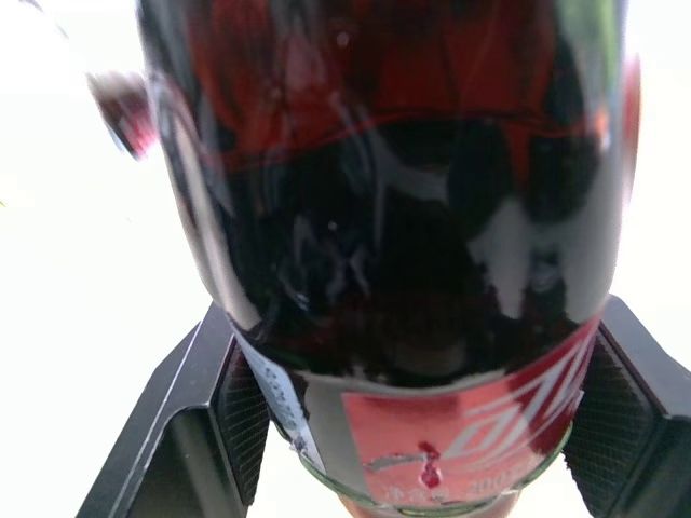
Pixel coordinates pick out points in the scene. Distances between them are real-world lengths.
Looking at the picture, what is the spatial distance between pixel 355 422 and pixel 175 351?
0.031 metres

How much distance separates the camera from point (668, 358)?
6.2 centimetres

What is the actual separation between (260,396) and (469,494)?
3.5 cm

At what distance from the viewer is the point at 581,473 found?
67 mm

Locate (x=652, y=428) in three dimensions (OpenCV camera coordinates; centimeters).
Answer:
(4.1, 2.3, 5.6)

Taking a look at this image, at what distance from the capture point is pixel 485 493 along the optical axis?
0.209ft

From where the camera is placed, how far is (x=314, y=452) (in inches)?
2.49

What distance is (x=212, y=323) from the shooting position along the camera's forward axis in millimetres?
72

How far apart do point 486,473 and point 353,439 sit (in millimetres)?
21

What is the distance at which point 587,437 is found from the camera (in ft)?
0.216

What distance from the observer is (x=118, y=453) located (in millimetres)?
55

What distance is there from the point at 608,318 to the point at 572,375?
0.047ft

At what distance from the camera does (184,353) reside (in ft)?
0.219

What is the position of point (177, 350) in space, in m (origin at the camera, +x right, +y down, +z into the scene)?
(-0.026, 0.015, 0.068)

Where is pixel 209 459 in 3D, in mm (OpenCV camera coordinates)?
(-19, 29, 61)

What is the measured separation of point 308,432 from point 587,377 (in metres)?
0.045

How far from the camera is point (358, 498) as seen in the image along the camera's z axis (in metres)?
0.066
